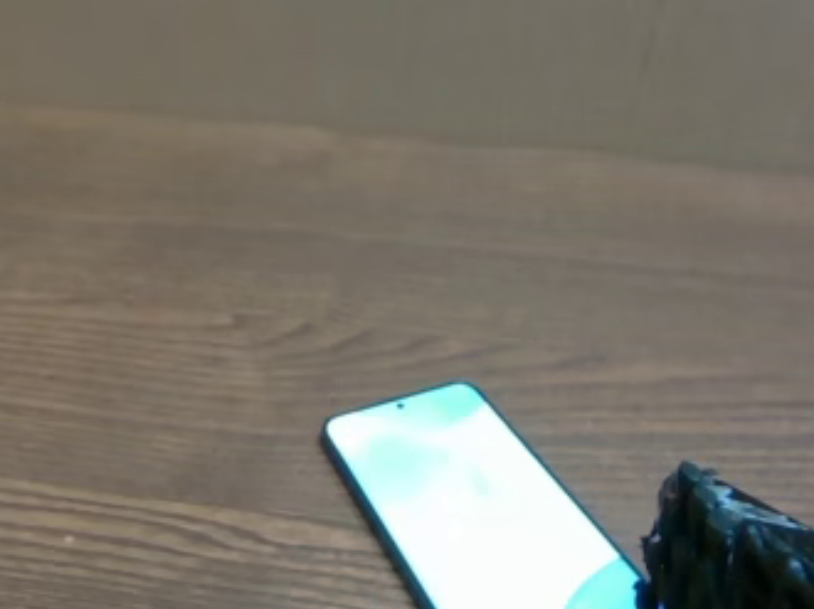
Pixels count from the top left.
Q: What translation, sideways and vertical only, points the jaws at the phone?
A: 7.9 cm to the right; 15.6 cm down.
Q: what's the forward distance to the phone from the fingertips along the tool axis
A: Around 12.5 cm.
